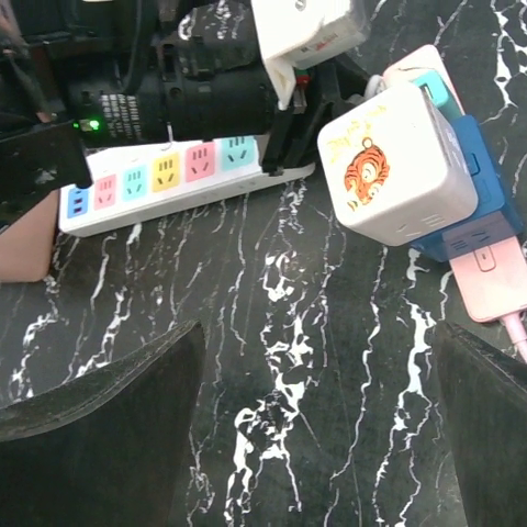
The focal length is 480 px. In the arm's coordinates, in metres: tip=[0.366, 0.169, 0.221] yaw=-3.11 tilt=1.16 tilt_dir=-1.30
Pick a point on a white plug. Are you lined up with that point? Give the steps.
White plug: at (399, 178)
Going straight down, the gripper lands at: (460, 355)
Offset right in the picture ~ 0.012 m, after correcting for the viewing angle (in raw pixels, the point is left of the landing spot)
Offset up in the picture ~ 0.068 m
Picture right, in the arm's axes = (cos(yaw), sin(yaw)) = (cos(-3.11), sin(-3.11)) = (-1.000, -0.032)
Picture up, in the arm's axes = (-sin(yaw), cos(yaw)) = (0.032, -1.000)
Move = offset right * picture right + offset up * picture up = 0.012 * (-1.000, -0.032) + 0.068 * (0.032, -1.000) = (-0.010, -0.068) m
Target = tip + move = (0.366, 0.169) + (-0.010, -0.068) = (0.356, 0.101) m
Length of the move = sqrt((-0.010)**2 + (-0.068)**2) = 0.069 m
Lined up (within 0.02 m)? 0.069 >= 0.02, so no
